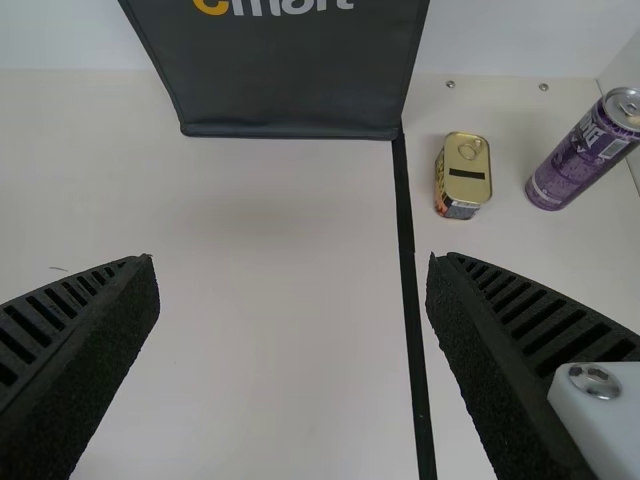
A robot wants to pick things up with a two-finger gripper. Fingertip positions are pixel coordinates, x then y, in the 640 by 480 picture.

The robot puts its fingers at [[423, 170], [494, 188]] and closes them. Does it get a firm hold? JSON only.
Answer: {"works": true}

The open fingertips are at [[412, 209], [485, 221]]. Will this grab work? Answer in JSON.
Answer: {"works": false, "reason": "slips"}

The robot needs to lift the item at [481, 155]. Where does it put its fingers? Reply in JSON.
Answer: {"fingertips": [[423, 181], [493, 182]]}

